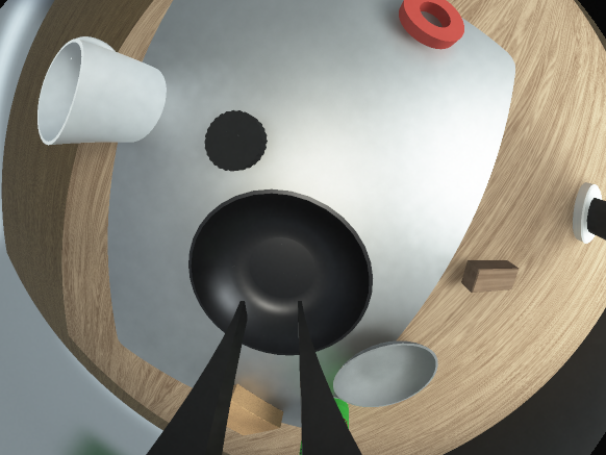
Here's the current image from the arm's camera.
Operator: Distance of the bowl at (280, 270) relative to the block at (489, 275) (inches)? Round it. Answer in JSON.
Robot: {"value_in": 8}
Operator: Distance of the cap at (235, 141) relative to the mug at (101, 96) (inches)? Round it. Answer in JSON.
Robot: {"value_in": 5}
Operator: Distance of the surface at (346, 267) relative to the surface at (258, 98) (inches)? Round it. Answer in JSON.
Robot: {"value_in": 7}
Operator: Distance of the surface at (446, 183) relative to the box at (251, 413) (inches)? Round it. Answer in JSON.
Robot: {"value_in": 15}
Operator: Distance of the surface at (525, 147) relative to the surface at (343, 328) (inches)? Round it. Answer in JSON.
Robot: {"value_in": 11}
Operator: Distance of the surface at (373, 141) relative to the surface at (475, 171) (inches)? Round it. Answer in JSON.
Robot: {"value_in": 4}
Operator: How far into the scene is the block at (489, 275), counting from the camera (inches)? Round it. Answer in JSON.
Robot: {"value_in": 7}
